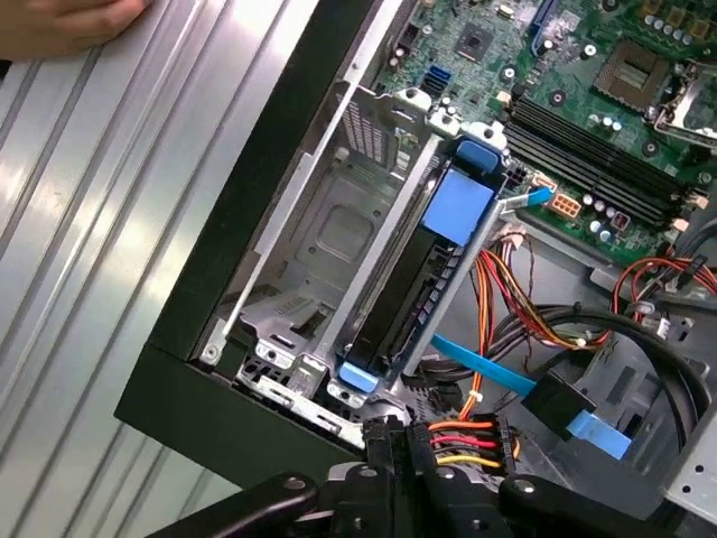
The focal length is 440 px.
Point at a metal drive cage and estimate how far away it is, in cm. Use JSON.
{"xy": [337, 224], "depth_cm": 34.6}
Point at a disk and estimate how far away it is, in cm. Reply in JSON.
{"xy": [409, 296], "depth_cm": 19.3}
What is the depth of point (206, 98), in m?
0.350
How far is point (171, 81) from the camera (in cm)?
35.1
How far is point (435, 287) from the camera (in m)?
0.199
